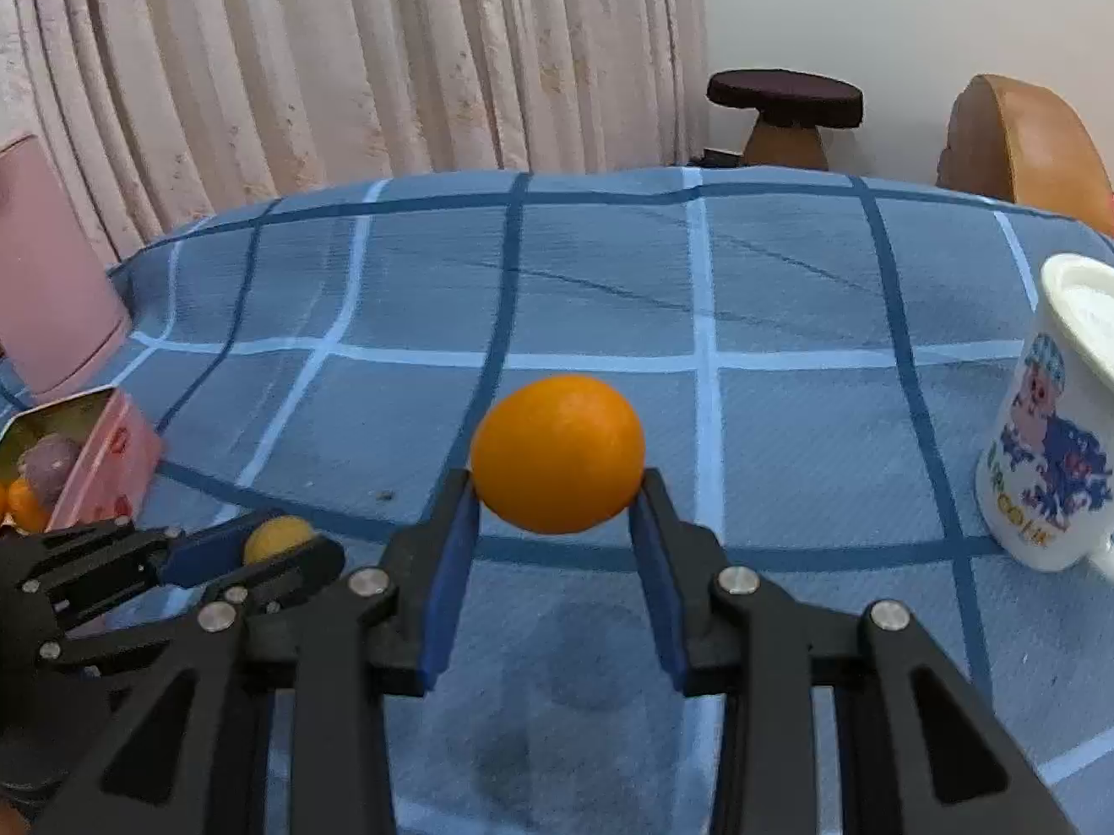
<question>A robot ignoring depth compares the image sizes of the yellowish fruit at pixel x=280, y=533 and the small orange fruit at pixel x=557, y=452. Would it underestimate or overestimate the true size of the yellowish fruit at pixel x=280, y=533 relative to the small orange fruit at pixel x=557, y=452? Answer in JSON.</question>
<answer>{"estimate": "underestimate"}</answer>
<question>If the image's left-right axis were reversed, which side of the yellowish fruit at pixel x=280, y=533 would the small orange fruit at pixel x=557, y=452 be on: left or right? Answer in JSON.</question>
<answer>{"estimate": "left"}</answer>
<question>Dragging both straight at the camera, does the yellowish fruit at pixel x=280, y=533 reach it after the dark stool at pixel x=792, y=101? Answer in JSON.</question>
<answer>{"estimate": "no"}</answer>
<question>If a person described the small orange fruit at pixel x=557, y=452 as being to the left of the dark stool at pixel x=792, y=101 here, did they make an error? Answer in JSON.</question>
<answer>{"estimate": "no"}</answer>
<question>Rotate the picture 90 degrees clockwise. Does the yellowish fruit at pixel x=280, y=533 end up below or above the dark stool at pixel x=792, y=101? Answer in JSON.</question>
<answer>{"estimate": "above"}</answer>
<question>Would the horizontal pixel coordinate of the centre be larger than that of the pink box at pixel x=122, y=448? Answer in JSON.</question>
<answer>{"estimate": "yes"}</answer>
